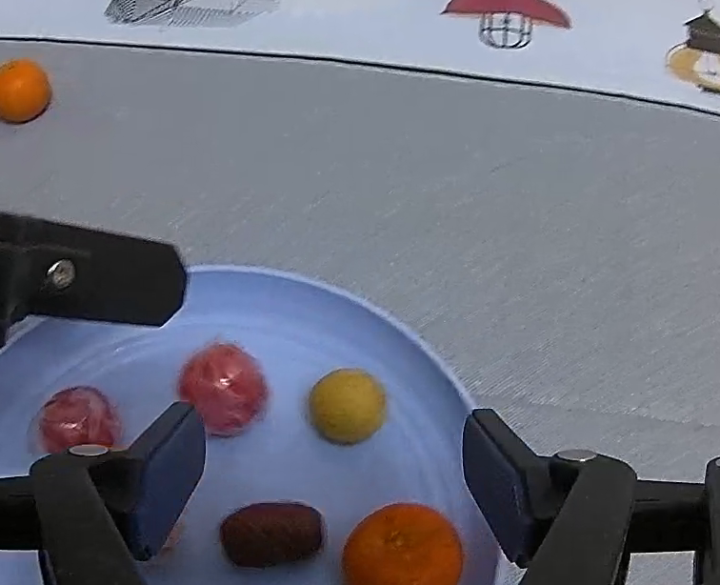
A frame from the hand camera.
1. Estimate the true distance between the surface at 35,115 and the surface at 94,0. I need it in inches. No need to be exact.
5 in or so.
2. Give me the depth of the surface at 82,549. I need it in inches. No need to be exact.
The depth is 3 in.
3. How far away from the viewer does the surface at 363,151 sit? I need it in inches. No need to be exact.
The depth is 14 in.
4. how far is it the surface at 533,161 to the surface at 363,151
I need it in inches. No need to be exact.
About 3 in, straight-line.
